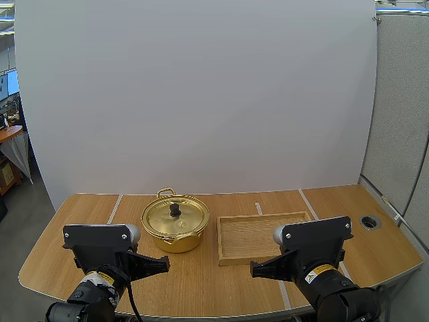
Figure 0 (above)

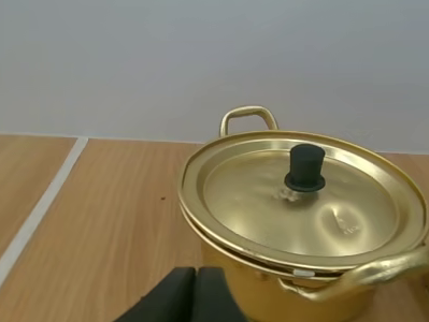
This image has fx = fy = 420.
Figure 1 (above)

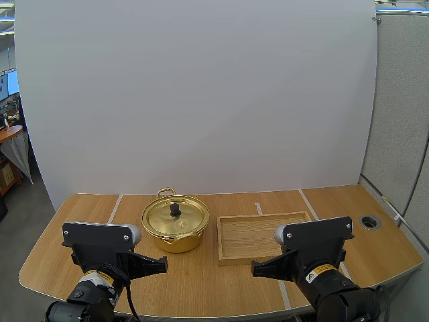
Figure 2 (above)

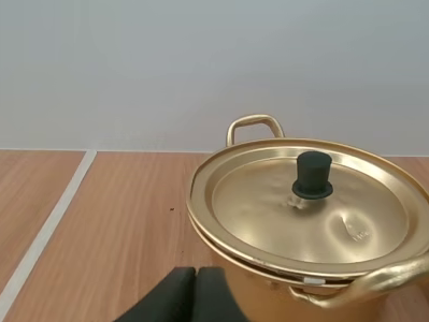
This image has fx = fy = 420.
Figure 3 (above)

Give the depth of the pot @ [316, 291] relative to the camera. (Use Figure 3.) Around 22.1 centimeters.
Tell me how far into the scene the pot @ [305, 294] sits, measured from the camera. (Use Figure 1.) It's roughly 22.2 centimeters from the lens.
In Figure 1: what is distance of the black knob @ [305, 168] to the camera Maybe 27.0 centimeters.
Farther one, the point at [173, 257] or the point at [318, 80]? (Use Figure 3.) The point at [318, 80] is the farther one.
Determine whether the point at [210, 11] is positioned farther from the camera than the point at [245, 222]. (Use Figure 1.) yes
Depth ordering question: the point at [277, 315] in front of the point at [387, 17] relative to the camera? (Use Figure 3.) yes
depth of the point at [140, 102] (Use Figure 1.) 47.6 centimeters or so.
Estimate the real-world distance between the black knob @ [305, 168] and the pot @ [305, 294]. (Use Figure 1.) 8.3 centimeters or so.
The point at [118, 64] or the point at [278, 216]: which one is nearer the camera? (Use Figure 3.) The point at [278, 216] is the nearer one.
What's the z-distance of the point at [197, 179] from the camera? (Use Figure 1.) Maybe 29.1 centimeters.
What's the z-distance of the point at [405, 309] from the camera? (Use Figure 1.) Close to 28.4 centimeters.
